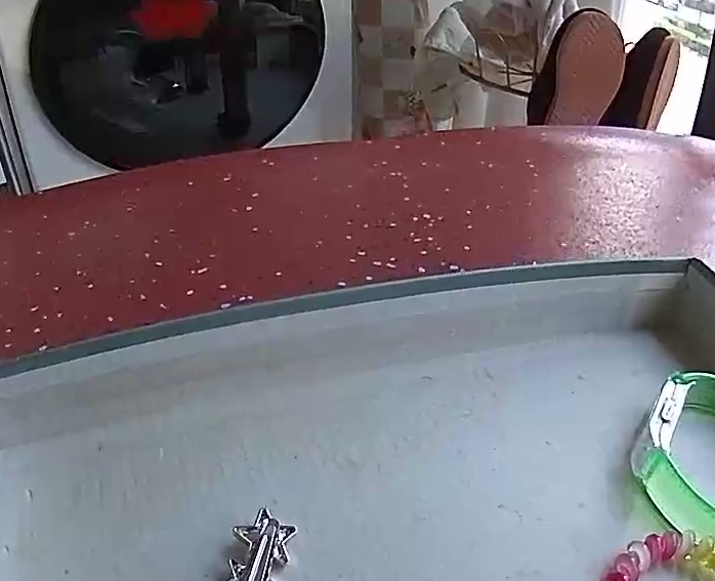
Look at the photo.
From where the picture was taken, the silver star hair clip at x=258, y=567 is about 15.0 cm away.
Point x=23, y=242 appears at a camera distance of 30.9 cm.
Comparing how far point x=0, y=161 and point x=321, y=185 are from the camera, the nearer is point x=321, y=185.
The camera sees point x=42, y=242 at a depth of 30.8 cm.
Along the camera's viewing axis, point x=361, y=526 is 16.9 cm out.
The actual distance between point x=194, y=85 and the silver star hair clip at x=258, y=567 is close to 102.1 cm.
